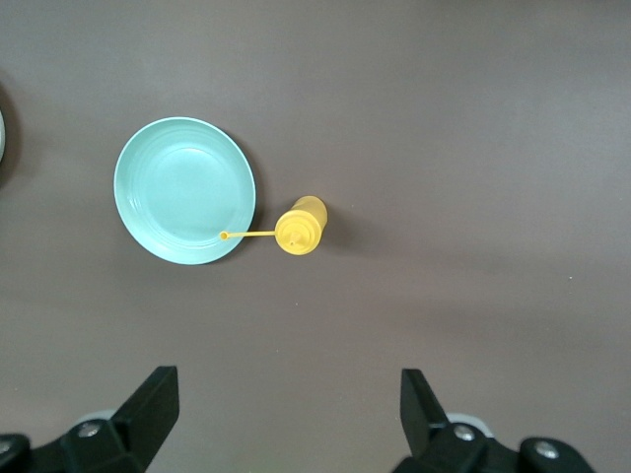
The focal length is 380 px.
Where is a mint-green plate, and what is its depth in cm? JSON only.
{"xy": [182, 176], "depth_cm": 52.9}
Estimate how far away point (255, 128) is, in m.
0.51
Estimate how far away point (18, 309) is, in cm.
60.3
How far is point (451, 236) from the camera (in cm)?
51.8
